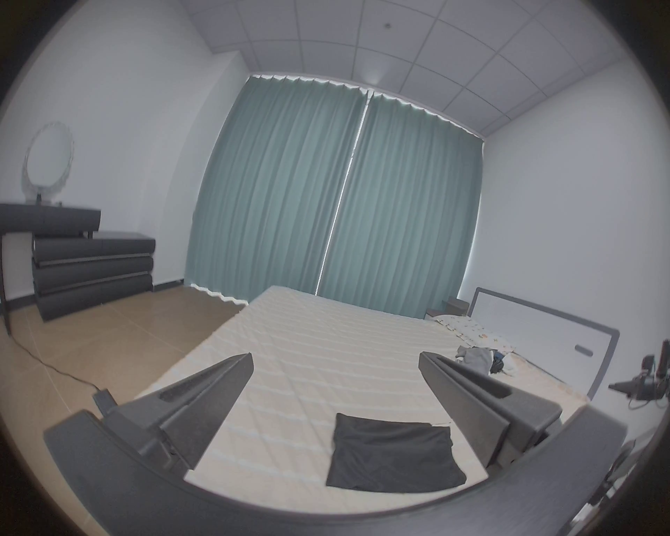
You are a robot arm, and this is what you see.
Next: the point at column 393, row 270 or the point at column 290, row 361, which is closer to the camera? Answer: the point at column 290, row 361
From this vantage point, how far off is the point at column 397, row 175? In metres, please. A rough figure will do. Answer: 1.8 m
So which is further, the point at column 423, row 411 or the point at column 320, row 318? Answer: the point at column 320, row 318
